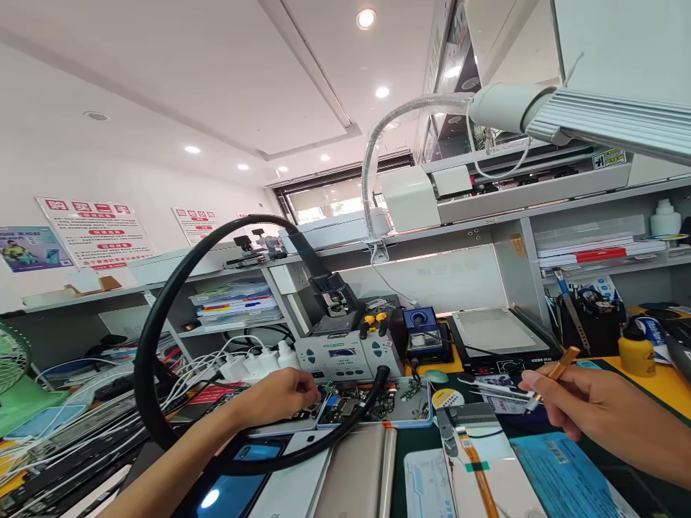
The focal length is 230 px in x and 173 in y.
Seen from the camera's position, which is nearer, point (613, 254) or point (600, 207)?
point (613, 254)

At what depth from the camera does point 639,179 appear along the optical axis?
30.1 centimetres

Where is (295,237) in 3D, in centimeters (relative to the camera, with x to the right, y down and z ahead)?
(-8.7, -5.2, 44.6)

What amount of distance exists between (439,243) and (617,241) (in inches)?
13.37

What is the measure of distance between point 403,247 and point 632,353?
0.483 metres

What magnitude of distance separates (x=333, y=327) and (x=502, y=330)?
33.0 centimetres

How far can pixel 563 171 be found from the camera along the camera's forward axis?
1.282ft

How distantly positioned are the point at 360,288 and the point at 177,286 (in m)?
0.439

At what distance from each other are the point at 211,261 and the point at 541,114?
0.615m

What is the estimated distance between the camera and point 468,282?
0.588 metres

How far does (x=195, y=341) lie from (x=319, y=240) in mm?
533

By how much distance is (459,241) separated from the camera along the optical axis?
56.2cm

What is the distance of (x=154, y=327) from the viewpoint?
1.040 feet

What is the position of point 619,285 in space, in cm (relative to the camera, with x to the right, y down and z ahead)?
(61.8, 7.9, 42.3)

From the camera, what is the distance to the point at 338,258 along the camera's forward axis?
2.214ft

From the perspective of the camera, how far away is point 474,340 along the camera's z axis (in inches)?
15.96

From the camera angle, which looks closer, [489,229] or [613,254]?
[613,254]

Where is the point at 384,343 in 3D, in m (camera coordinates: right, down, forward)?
(0.072, 0.202, 0.411)

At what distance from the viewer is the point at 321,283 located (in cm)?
48.0

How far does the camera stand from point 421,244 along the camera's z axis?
59.8 cm
